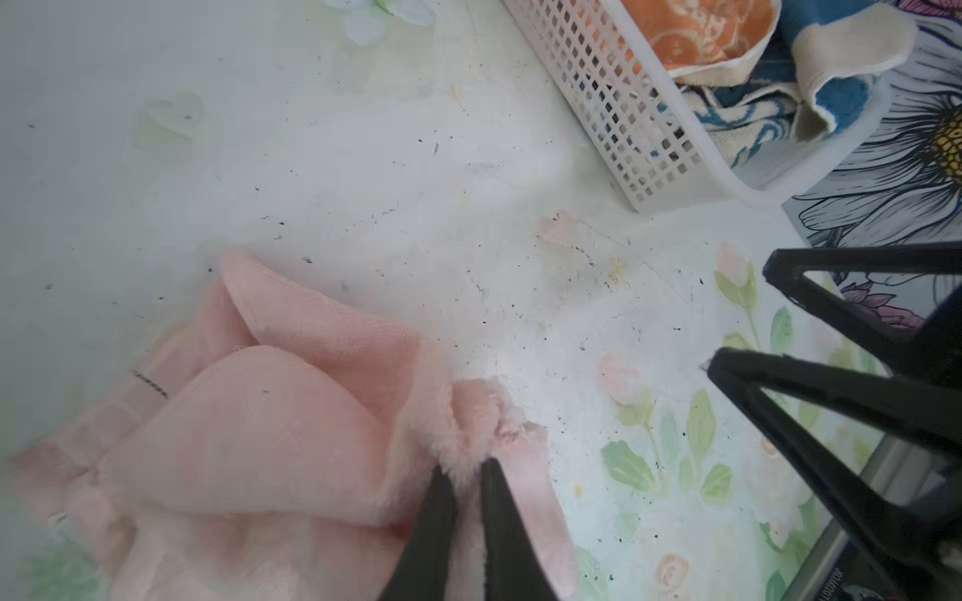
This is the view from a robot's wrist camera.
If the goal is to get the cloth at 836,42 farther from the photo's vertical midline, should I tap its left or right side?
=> left
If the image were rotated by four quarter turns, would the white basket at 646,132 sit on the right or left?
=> right
